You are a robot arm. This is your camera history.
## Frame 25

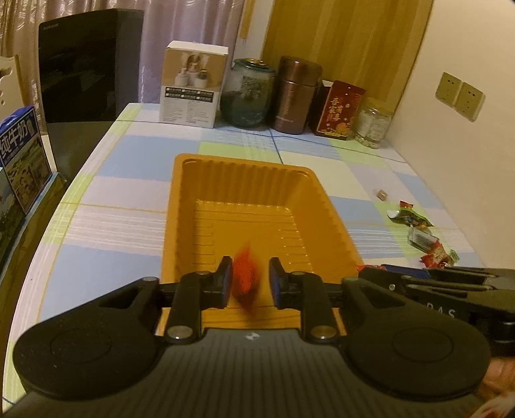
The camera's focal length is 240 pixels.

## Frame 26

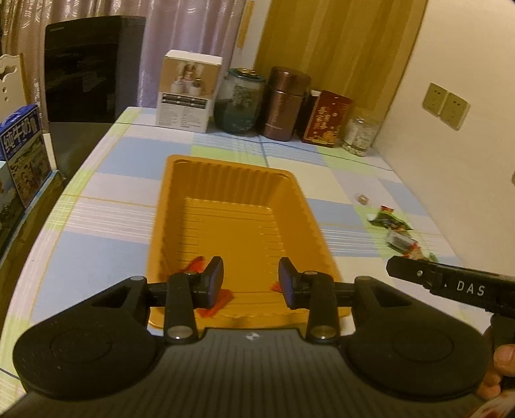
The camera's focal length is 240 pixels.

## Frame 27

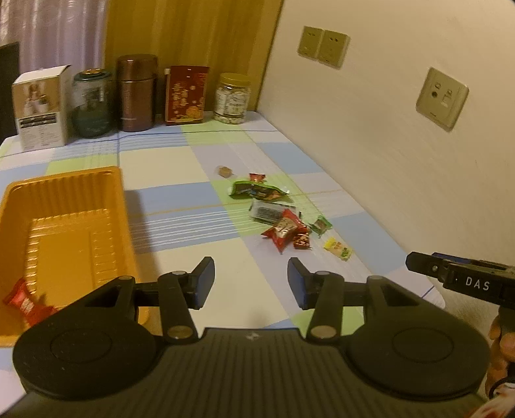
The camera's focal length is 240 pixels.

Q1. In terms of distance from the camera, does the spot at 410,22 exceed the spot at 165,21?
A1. No

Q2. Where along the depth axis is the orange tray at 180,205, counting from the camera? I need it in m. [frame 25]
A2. About 0.260 meters

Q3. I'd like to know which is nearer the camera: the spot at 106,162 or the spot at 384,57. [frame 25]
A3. The spot at 106,162

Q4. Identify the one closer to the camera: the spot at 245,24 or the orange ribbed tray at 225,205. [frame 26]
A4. The orange ribbed tray at 225,205

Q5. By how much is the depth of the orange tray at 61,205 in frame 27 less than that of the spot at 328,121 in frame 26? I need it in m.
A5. 0.349 meters

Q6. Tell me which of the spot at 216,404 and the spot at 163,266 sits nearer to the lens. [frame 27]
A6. The spot at 216,404

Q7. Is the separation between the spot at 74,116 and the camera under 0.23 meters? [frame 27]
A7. No

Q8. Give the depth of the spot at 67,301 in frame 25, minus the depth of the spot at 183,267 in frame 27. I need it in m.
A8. -0.117 meters

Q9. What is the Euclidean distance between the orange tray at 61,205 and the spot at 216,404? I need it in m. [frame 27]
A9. About 0.410 meters

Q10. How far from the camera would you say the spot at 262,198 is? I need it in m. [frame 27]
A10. About 0.448 meters

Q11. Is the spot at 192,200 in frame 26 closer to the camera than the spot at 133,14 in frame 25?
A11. Yes

